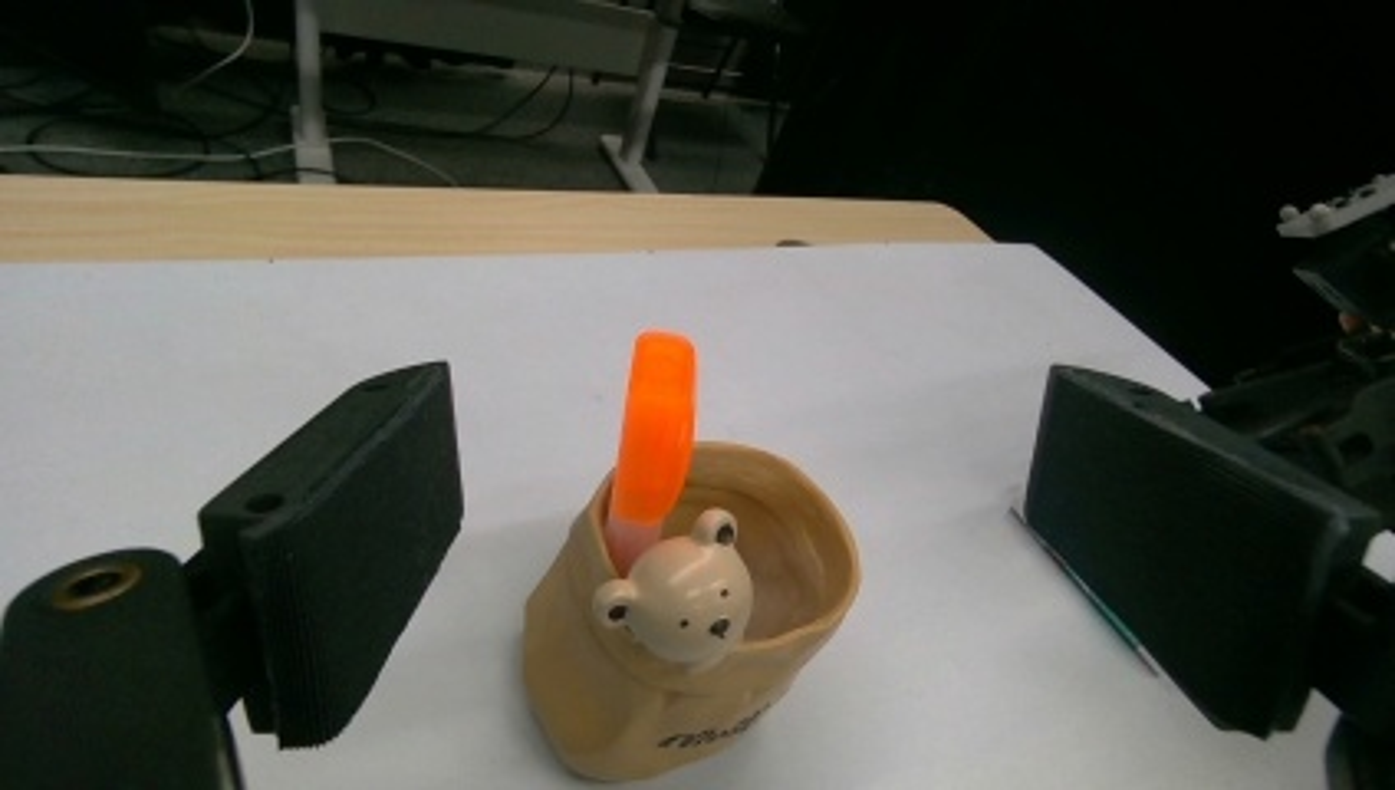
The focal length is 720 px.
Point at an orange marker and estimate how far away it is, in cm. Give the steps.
Location: (656, 436)
Endpoints: (620, 447), (688, 458)
Apparent size = sqrt((688 - 620)^2 + (458 - 447)^2) = 69 px
True size ≈ 1.5 cm
Distance = focal length * true size / apparent size = 720 * 1.5 / 69 = 15.7 cm
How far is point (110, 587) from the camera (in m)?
0.063
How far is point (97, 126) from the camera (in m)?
1.337
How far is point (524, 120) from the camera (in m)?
1.852
